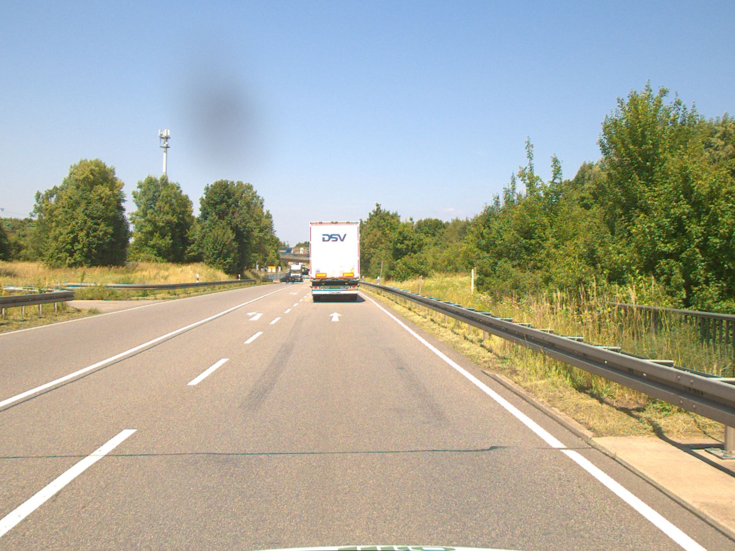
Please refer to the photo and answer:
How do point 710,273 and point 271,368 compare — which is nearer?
point 271,368

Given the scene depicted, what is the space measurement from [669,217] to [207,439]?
12.2 metres

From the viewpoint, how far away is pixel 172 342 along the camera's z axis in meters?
15.9

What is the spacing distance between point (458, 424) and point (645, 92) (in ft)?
43.2

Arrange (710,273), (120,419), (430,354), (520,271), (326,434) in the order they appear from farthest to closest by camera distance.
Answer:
1. (520,271)
2. (710,273)
3. (430,354)
4. (120,419)
5. (326,434)

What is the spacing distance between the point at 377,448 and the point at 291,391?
126 inches

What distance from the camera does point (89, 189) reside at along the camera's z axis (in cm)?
7104

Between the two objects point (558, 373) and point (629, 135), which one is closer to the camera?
point (558, 373)

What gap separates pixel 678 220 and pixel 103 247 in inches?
2505

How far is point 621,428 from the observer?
272 inches

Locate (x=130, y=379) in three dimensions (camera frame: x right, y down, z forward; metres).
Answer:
(-3.35, 1.40, 10.46)

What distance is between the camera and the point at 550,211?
26.7 m

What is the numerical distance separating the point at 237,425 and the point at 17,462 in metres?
2.19

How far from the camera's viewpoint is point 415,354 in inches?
555

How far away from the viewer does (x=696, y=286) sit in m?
14.6

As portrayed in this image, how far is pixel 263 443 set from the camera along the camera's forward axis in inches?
261

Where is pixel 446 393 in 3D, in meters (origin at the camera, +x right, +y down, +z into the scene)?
(1.01, 1.43, 9.48)

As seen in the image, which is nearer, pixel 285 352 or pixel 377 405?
pixel 377 405

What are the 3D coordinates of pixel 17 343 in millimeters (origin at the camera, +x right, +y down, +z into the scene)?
(-7341, 1353, 15450)

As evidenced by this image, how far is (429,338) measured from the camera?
1743 centimetres

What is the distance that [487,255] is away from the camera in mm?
33698

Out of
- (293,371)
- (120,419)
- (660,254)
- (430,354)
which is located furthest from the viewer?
(660,254)

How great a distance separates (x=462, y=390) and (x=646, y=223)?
788 cm
